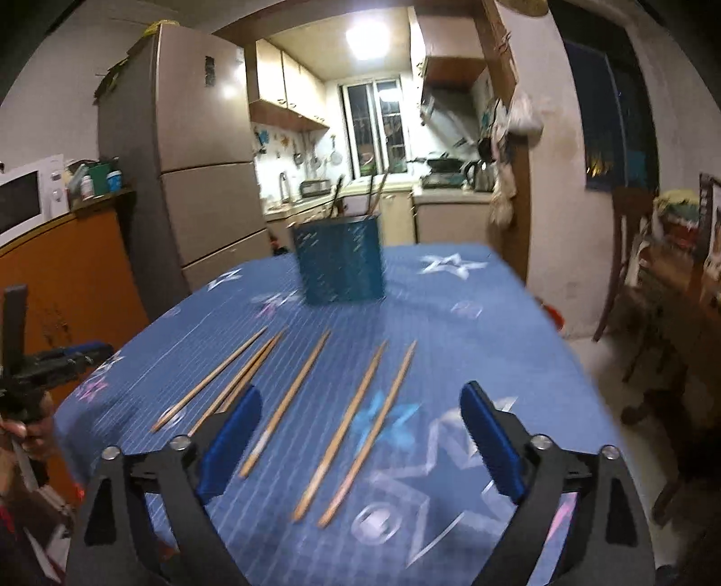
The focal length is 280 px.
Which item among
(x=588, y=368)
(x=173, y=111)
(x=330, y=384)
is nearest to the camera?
(x=330, y=384)

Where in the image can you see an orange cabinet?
[68, 279]

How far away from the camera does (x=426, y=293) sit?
46.2cm

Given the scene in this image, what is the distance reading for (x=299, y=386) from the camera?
28.7cm

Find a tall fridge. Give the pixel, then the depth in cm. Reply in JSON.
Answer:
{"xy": [194, 157], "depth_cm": 78.7}

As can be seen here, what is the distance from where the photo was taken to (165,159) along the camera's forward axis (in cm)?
66.8

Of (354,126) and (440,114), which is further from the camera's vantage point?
(354,126)

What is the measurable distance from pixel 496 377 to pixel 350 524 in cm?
19.8

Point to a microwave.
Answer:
[27, 198]

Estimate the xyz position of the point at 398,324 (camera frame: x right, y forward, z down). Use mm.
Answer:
(53, 381, 24)

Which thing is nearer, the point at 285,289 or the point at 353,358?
the point at 353,358

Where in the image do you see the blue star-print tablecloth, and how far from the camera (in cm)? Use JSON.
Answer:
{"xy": [451, 324], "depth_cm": 36.0}

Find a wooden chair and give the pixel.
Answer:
[631,252]

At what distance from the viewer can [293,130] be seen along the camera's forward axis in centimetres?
266.9

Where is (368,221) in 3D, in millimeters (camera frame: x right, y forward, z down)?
(14, 399, -127)

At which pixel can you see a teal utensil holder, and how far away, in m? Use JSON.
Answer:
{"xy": [340, 261], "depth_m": 0.426}

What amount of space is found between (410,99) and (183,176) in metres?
3.050

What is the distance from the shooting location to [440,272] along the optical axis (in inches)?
21.29

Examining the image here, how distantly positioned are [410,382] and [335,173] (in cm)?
339.4

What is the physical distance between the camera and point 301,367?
0.320m

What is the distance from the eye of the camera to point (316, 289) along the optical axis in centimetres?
45.7

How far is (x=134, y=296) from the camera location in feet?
2.669

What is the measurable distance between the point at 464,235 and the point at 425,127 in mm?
2143
